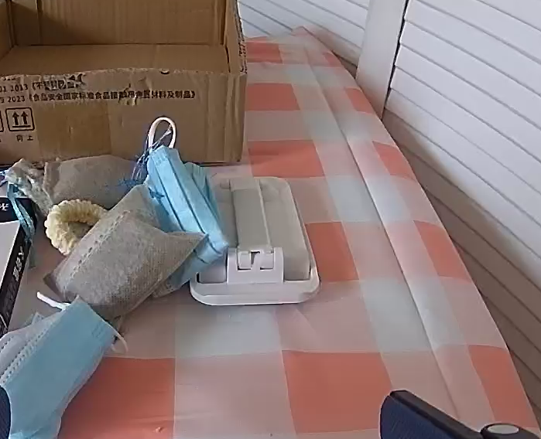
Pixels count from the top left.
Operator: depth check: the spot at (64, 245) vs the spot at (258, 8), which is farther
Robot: the spot at (258, 8)
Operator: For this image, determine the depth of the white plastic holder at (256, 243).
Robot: approximately 33.2 centimetres
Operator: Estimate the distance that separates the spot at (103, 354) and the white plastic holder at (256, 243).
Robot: approximately 11.1 centimetres
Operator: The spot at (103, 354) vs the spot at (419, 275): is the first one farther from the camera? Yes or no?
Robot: no
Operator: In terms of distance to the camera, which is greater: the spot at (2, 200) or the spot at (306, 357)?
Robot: the spot at (2, 200)
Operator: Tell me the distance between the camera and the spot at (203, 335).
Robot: approximately 30.6 centimetres
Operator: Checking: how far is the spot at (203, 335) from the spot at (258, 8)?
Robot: approximately 64.4 centimetres
